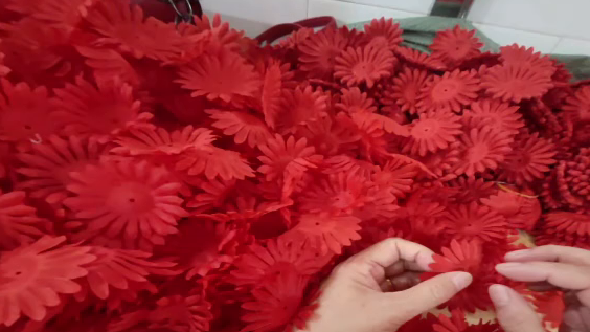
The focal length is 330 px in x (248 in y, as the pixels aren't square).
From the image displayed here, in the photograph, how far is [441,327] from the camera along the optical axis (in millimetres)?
158

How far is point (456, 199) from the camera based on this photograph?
302mm

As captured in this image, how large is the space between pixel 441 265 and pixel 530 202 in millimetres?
173

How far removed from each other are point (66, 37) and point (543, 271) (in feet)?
1.005

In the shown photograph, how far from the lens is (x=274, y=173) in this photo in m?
0.249

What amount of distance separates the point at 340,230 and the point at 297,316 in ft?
0.249

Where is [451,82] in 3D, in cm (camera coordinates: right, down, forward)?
(14.7, -9.9, 34.0)

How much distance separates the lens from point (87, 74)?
0.227 metres

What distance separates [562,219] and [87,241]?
37.2 centimetres

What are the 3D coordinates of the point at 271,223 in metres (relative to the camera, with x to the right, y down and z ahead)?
(-0.016, 0.050, 0.224)

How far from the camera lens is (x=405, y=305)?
0.528 feet

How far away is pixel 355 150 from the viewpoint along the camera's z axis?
298mm

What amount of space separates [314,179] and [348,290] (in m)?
0.115

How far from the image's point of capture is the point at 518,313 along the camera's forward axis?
146 millimetres

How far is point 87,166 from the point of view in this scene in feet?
0.627

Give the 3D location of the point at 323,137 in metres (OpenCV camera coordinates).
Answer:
(0.024, -0.028, 0.284)

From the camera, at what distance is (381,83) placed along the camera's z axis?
35.2 centimetres

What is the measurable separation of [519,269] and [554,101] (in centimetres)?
30.2
